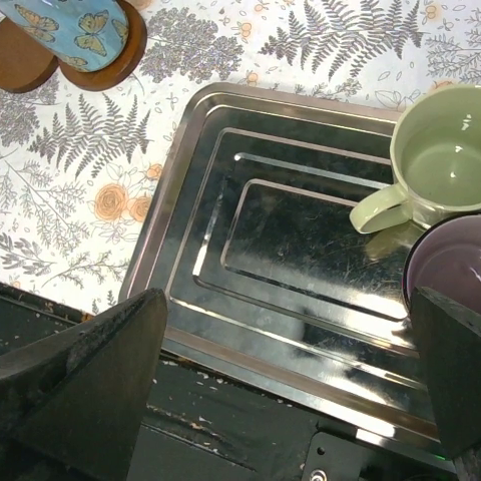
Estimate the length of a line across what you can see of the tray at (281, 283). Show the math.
Physical span ~ 26.1 cm
Edges: (273, 392), (371, 108)
Span in the image = sqrt((371 - 273)**2 + (392 - 108)**2) = 300 px
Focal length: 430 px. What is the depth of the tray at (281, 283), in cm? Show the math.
Distance = focal length * physical span / span in the image = 430 * 26.1 / 300 = 37.4 cm
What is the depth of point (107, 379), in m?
0.10
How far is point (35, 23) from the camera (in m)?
0.39
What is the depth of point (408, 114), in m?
0.29
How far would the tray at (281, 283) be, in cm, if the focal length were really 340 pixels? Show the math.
Distance = focal length * physical span / span in the image = 340 * 26.1 / 300 = 29.6 cm
